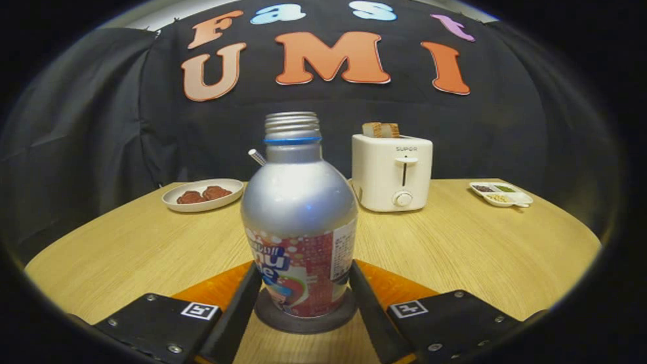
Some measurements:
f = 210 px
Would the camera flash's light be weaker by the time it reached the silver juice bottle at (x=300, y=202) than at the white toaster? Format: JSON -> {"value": "no"}
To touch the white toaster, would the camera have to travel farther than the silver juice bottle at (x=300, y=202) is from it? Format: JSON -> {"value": "yes"}
